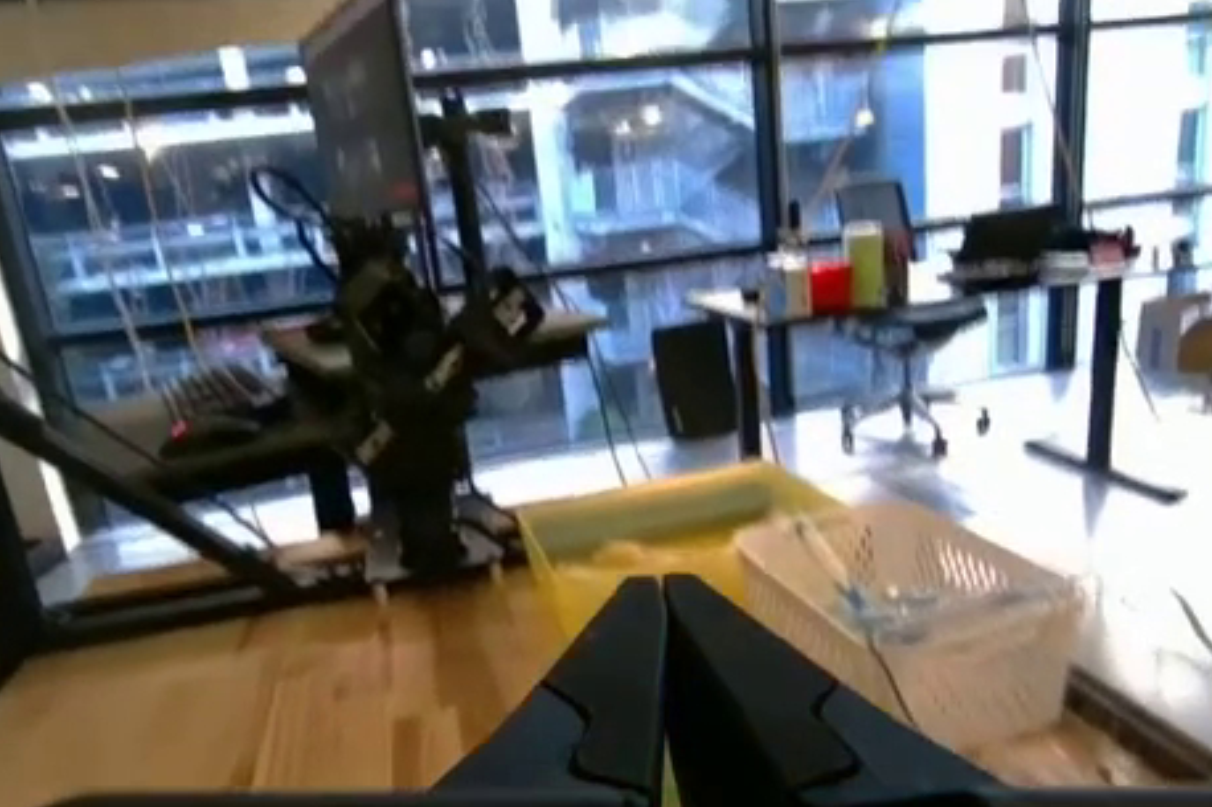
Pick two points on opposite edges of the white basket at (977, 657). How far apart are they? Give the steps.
Physical size ≈ 21.8 cm
Opposite edges: (740, 535), (1065, 689)
Size in the image = √((1065 - 740)² + (689 - 535)²) = 360 px
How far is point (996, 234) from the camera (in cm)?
279.1
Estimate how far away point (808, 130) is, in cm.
378.4
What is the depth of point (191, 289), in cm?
340.0
